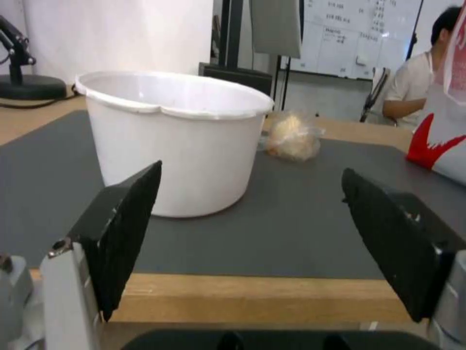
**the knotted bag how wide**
9.4 cm

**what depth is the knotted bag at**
41.0 cm

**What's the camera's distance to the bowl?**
20.8 cm

